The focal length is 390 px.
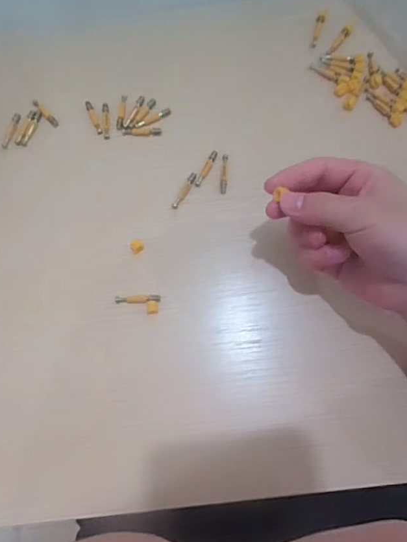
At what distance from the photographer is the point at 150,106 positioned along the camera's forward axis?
0.40m

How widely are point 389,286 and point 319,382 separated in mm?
106

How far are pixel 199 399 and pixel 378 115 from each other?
0.32 m

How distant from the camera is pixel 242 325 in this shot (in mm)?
349

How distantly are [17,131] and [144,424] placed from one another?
1.031 feet

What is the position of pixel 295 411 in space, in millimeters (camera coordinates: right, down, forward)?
(77, 117, 323)

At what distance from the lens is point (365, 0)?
42.2 cm

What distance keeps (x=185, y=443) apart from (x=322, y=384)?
12.5 centimetres

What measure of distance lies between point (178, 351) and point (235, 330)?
0.05 m

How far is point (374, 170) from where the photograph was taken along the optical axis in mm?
273

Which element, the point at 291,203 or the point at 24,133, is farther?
the point at 24,133

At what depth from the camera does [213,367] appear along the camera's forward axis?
1.135ft

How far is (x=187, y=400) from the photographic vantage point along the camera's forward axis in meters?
0.34

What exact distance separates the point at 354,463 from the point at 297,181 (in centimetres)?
22.5

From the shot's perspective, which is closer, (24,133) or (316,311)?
(316,311)

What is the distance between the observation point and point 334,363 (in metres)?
0.33

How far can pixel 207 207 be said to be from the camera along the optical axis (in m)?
0.37

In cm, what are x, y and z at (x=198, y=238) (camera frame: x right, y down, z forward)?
(-0.4, -3.1, 36.4)

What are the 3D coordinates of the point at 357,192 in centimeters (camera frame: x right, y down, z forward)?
(11.0, -5.6, 27.9)

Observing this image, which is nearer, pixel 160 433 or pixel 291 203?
pixel 291 203

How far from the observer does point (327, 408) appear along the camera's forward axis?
0.32 m

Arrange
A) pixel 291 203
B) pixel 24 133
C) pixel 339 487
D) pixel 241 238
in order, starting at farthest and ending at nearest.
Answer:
pixel 24 133 > pixel 241 238 > pixel 339 487 > pixel 291 203

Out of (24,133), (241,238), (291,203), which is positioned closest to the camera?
(291,203)
